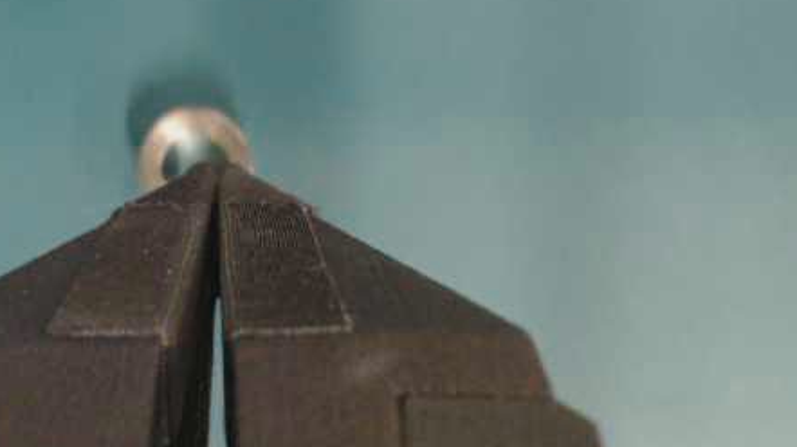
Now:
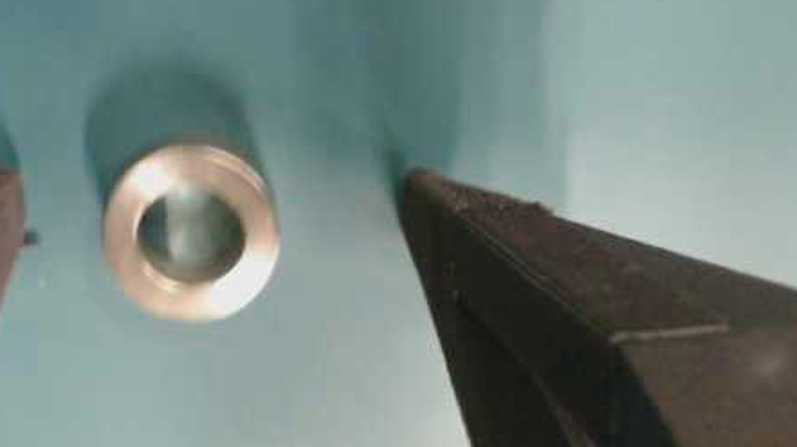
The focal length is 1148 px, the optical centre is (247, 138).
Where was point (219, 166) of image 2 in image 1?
[214, 123]
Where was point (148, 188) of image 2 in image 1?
[168, 135]
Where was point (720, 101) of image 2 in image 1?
[535, 89]
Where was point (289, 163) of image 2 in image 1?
[258, 127]
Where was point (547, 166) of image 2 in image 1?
[425, 131]
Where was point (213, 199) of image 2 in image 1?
[209, 150]
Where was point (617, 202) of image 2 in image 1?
[472, 156]
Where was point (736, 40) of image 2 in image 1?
[543, 49]
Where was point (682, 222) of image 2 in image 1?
[516, 169]
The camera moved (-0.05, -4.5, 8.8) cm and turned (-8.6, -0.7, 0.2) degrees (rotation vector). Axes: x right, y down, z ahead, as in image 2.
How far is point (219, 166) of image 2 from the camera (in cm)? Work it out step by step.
Match in image 1: (214, 123)
Lens distortion: small
Corrected for the turn = (214, 123) rotated by (8.6, 0.7, -0.2) degrees = (227, -51)
Shift in y = -51 - 166 = -217 px
Pixels from centre = -51 - 138 = -189 px
Depth = (focal length * move down - pixels from centre * move ahead) / shift = (1148 * (-4.5) - (-189) * 8.8) / (-217) = (-5166 - (-1663.2)) / (-217) = -3502.8 / (-217) = 16.1 cm
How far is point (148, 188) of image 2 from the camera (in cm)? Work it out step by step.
Match in image 1: (168, 135)
Lens distortion: small
Corrected for the turn = (168, 135) rotated by (8.6, 0.7, -0.2) degrees = (181, -38)
Shift in y = -38 - 188 = -226 px
Pixels from centre = -38 - 138 = -176 px
Depth = (focal length * move down - pixels from centre * move ahead) / shift = (1148 * (-4.5) - (-176) * 8.8) / (-226) = (-5166 - (-1548.8)) / (-226) = -3617.2 / (-226) = 16.0 cm
